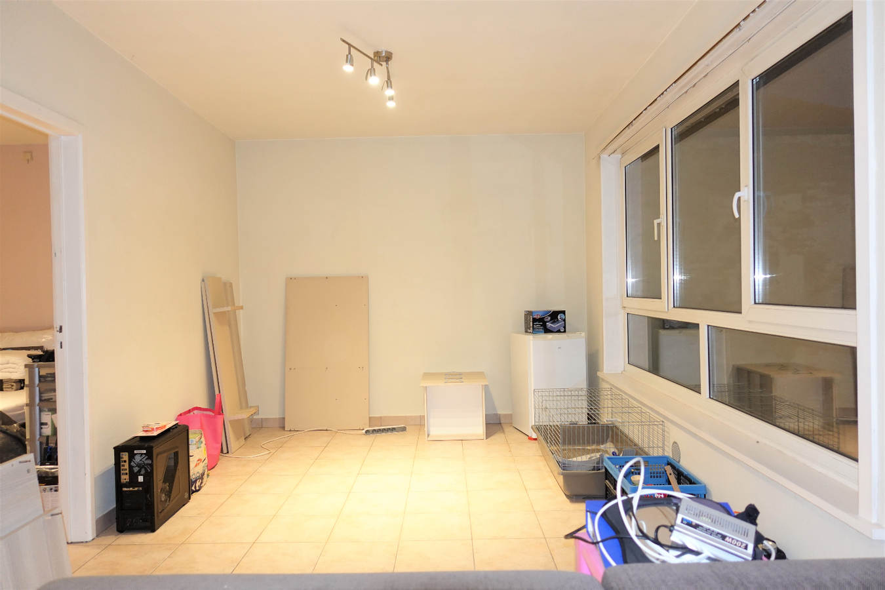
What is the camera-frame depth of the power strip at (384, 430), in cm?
497.4
